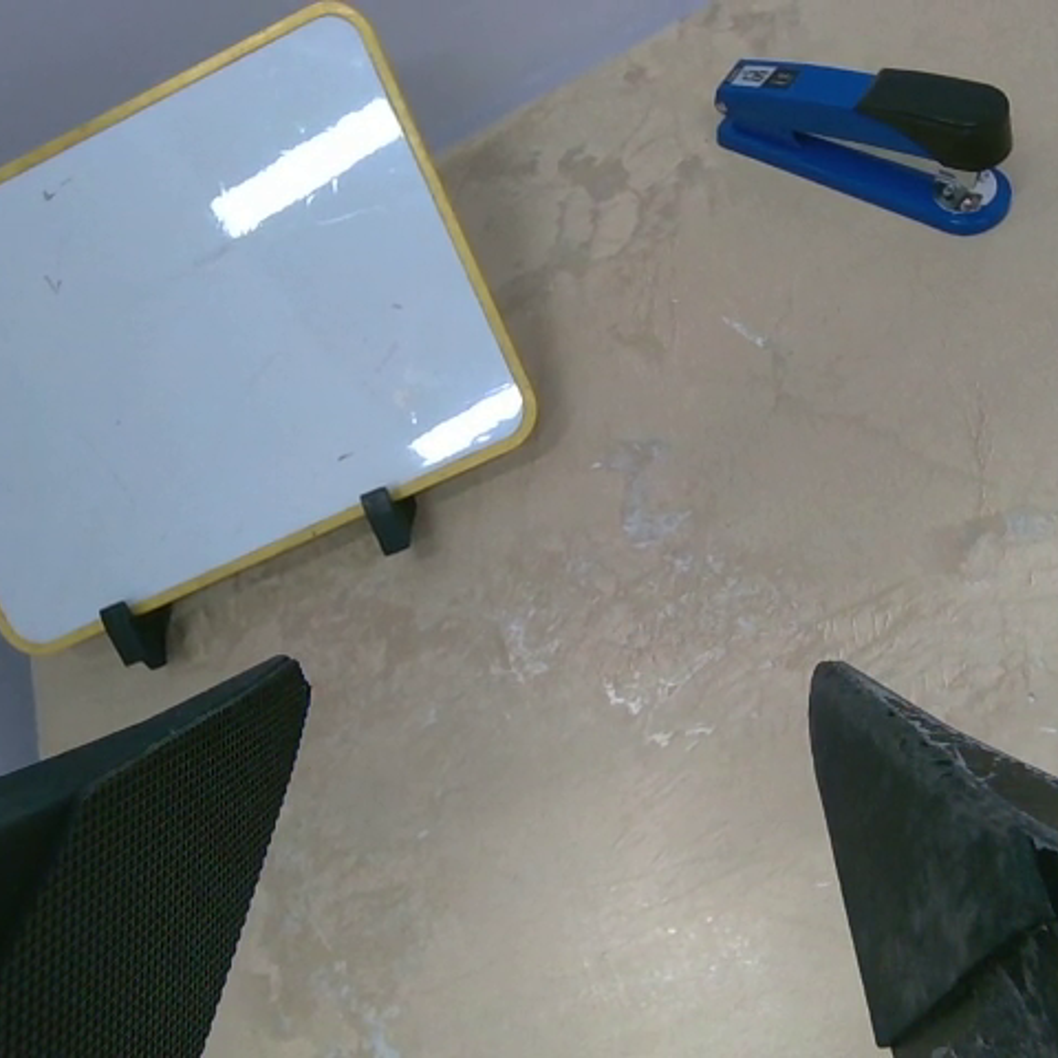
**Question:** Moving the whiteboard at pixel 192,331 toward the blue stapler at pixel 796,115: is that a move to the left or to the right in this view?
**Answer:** right

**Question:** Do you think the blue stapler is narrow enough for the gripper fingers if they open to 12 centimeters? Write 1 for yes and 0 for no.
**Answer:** 1

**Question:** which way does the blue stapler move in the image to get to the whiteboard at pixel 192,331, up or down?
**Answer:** down

